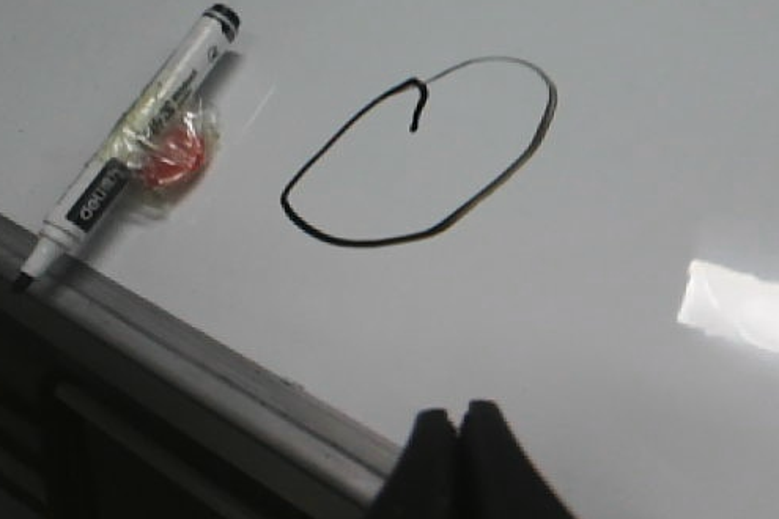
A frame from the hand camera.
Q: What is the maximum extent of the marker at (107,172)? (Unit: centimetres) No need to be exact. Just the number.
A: 14
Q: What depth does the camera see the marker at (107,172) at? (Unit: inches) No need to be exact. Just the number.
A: 11
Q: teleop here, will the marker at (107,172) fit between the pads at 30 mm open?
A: yes
